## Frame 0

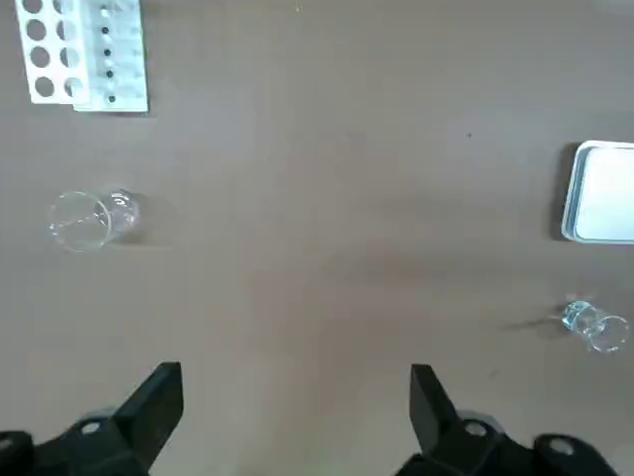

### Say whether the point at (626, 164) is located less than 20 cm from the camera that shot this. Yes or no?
No.

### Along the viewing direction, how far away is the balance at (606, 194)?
Its depth is about 56.9 cm.

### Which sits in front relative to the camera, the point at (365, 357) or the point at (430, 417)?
It's the point at (430, 417).

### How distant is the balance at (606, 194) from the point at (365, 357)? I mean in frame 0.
It comes to 44.0 cm.

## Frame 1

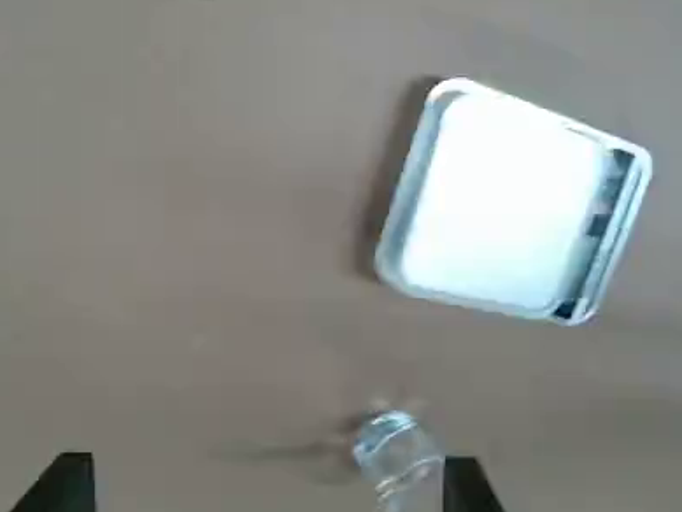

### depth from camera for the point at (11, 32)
It's about 37.4 cm away.

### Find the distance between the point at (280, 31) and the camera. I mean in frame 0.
Roughly 54.7 cm from the viewpoint.

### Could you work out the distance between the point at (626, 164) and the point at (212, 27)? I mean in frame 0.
Just about 62.1 cm.

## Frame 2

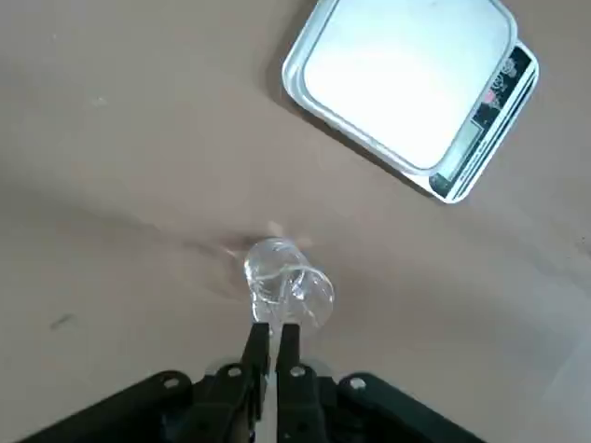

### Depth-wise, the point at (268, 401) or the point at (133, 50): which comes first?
Closer: the point at (133, 50)

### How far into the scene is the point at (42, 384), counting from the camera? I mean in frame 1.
Looks like 43.5 cm.

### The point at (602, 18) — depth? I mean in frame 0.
It's about 55.4 cm away.

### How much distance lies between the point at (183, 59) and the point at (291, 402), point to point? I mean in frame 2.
Close to 24.7 cm.

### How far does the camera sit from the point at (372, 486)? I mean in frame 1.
Close to 55.5 cm.

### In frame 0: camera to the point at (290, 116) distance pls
I'd say 57.0 cm.

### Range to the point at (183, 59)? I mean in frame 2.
Roughly 25.9 cm.

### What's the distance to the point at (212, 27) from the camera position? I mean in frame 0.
It's about 54.4 cm away.

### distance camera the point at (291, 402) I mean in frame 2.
It's 8.9 cm away.

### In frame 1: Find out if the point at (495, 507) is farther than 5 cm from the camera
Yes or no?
Yes.

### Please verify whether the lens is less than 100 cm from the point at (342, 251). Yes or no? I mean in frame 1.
Yes.

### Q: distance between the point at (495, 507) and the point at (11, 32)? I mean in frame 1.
Best guess: 37.5 cm.

